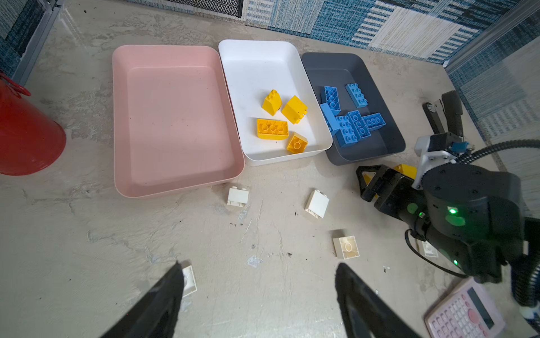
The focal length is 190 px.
Question: Pick the farther one: the table at [116, 248] or the white tray at [262, 64].
Answer: the white tray

Question: How much distance separates the camera from the pink tray at [175, 123]?
Answer: 35.1 cm

Question: How far away does the point at [201, 59] sit from the point where this was shot?
Answer: 40.0 cm

Question: Determine the distance from the pink tray at [175, 123] to the white tray at [262, 64].
Answer: 25.2 cm

Question: closer to camera: the grey tray at [330, 76] or the point at [144, 171]?
Answer: the point at [144, 171]

